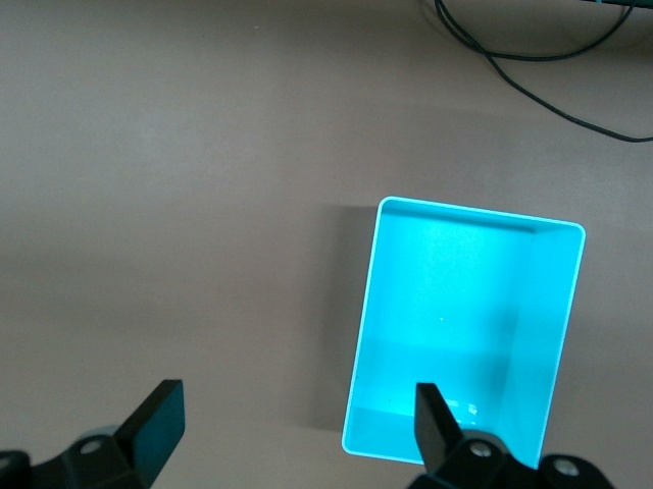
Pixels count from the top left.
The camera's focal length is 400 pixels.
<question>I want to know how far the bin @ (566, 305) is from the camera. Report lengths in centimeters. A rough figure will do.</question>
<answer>~46 centimeters</answer>
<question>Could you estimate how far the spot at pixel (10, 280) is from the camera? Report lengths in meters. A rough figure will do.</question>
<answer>~0.57 meters</answer>
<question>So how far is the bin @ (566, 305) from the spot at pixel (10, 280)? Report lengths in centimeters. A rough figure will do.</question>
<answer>~75 centimeters</answer>
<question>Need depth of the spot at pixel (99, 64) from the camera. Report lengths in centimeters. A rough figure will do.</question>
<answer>~54 centimeters</answer>
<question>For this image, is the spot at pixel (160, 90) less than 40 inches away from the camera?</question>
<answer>Yes</answer>
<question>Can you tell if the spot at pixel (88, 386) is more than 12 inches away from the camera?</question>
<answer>Yes</answer>
